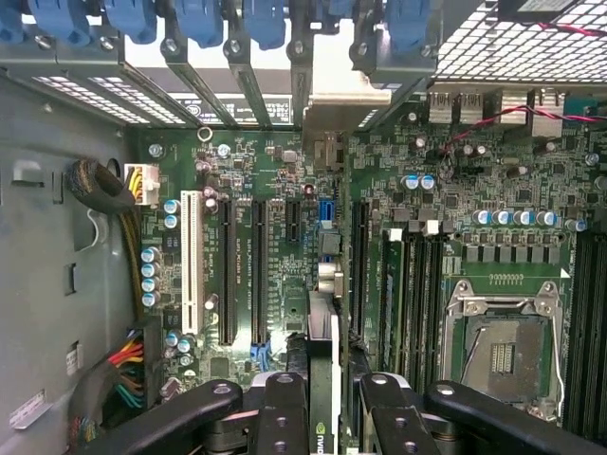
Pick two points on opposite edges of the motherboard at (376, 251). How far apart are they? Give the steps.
Real size ≈ 27.4 cm
Endpoints: (142, 231), (574, 269)
Apparent size = √((574 − 142)² + (269 − 231)²) = 434 px
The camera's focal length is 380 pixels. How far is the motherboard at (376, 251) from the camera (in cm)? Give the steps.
Depth = focal length × real size / apparent size = 380 × 27.4 / 434 = 24.0 cm
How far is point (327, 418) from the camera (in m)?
0.124
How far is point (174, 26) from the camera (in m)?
0.116
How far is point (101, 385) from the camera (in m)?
0.179
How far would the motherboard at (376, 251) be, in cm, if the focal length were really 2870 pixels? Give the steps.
Depth = focal length × real size / apparent size = 2870 × 27.4 / 434 = 181.2 cm
